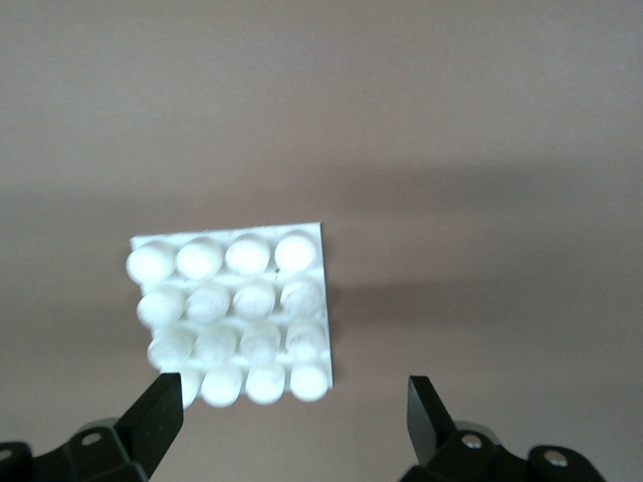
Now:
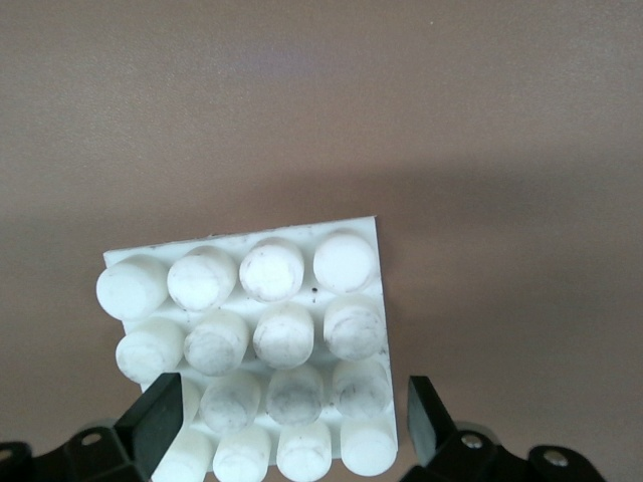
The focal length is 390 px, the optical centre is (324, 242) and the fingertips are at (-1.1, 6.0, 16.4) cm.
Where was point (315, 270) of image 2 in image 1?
[276, 258]
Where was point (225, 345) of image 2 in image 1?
[213, 305]
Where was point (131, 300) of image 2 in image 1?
[149, 272]
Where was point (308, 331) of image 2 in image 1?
[270, 298]
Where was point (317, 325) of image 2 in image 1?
[277, 294]
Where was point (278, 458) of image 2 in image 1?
[247, 386]
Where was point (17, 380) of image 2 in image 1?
[63, 323]
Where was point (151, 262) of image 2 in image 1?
[164, 246]
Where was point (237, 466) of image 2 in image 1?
[218, 390]
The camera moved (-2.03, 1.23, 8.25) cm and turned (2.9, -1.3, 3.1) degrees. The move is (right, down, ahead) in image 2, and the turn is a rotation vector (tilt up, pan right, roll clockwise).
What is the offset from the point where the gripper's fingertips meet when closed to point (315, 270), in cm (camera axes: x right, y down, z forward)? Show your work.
Match in image 1: (276, 258)
Lens distortion: small
With the camera's turn undone = (276, 258) rotated by (-2.9, 1.3, -3.1) degrees = (286, 280)
Parallax in x = 286 − 315 = -29 px
Pixels from centre = 286 − 324 = -38 px
Depth = (focal length × move right − pixels from centre × move ahead) ÷ parallax = (390 × (-2.03) − (-38) × 8.25) ÷ (-29) = (-791.7 − (-313.5)) ÷ (-29) = -478.2 ÷ (-29) = 16.5 cm
Right of the camera = (x − centre x) × depth ÷ focal length = (315 − 324) × 16.5 ÷ 390 = -0.4 cm
Down from the camera = (y − centre y) × depth ÷ focal length = (270 − 242) × 16.5 ÷ 390 = 1.2 cm
From the fingertips = (right, down, depth) − fingertips = (-0.4, 1.2, 16.5) − (-1.1, 6.0, 16.4) = (0.7, -4.8, 0.1) cm
Would the fingertips close on that exact spot? no
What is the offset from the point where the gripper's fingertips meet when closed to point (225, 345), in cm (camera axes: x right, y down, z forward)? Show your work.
Match in image 1: (213, 305)
Lens distortion: small
With the camera's turn undone = (213, 305) rotated by (-2.9, 1.3, -3.1) degrees = (226, 331)
Parallax in y = 331 − 345 = -14 px
Pixels from centre = 331 − 242 = 89 px
Depth = (focal length × move down − pixels from centre × move ahead) ÷ parallax = (390 × 1.23 − 89 × 8.25) ÷ (-14) = (479.7 − 734.25) ÷ (-14) = -254.55 ÷ (-14) = 18.2 cm
Right of the camera = (x − centre x) × depth ÷ focal length = (225 − 324) × 18.2 ÷ 390 = -4.6 cm
Down from the camera = (y − centre y) × depth ÷ focal length = (345 − 242) × 18.2 ÷ 390 = 4.8 cm
From the fingertips = (right, down, depth) − fingertips = (-4.6, 4.8, 18.2) − (-1.1, 6.0, 16.4) = (-3.5, -1.2, 1.8) cm
Would the fingertips close on that exact spot? no
